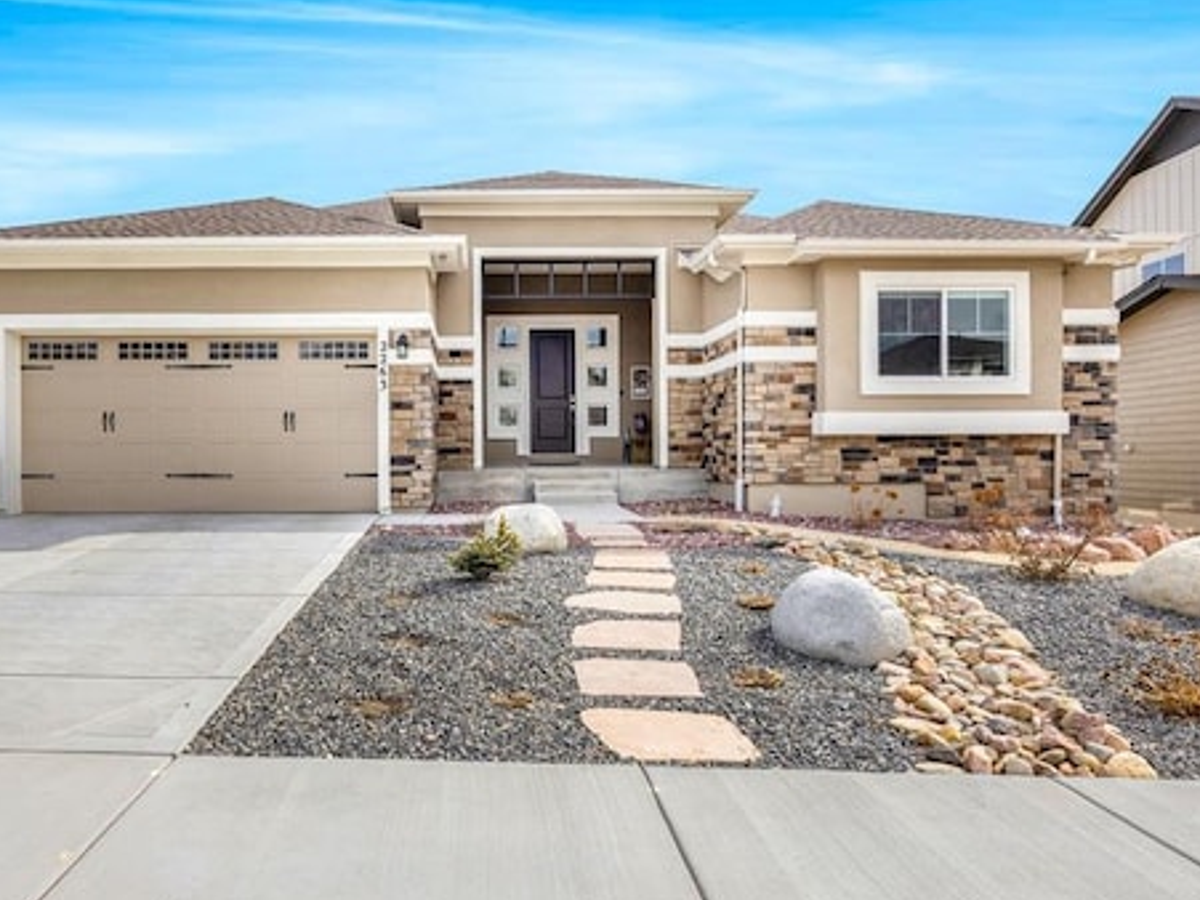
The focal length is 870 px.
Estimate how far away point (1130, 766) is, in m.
3.58
